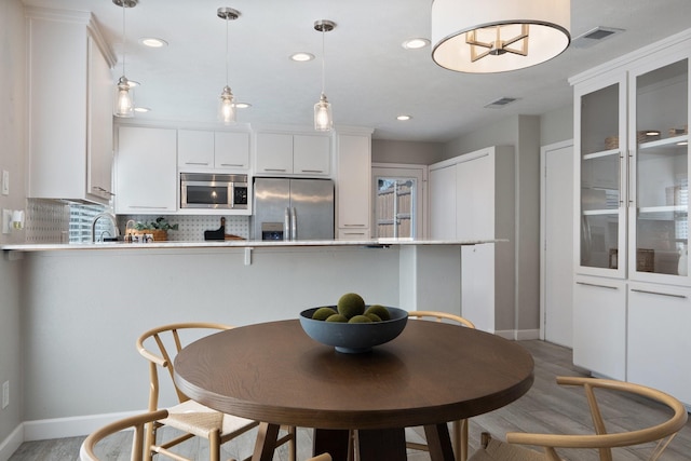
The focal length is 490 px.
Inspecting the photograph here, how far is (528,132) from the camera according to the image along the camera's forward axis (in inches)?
199

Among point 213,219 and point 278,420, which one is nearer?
point 278,420

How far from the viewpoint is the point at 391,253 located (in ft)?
10.4

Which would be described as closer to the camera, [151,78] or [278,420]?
[278,420]

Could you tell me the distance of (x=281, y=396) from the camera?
107 cm

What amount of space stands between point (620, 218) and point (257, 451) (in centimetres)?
299

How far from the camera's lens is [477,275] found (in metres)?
5.42

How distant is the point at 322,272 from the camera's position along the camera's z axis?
3.06 metres

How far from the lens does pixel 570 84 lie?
12.9 feet

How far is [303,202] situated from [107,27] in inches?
111

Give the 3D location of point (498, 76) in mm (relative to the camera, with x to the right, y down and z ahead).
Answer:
(1186, -1199, 3801)

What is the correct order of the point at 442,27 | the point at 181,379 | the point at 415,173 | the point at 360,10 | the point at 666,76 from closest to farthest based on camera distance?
the point at 181,379, the point at 442,27, the point at 360,10, the point at 666,76, the point at 415,173

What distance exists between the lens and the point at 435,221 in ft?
20.7

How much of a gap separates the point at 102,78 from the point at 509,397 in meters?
3.01

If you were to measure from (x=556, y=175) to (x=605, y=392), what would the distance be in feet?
7.28

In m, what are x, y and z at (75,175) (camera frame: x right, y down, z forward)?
(-1.51, -0.31, 2.74)

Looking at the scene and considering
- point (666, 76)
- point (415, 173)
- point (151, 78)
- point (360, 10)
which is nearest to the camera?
point (360, 10)

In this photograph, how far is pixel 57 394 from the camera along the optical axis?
2.64 m

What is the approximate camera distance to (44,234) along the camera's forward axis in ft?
9.82

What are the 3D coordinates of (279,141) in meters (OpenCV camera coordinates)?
(-0.73, -0.98, 5.41)

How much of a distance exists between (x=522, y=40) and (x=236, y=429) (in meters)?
1.67

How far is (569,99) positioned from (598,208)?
4.37ft

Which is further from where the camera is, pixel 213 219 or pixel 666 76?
pixel 213 219
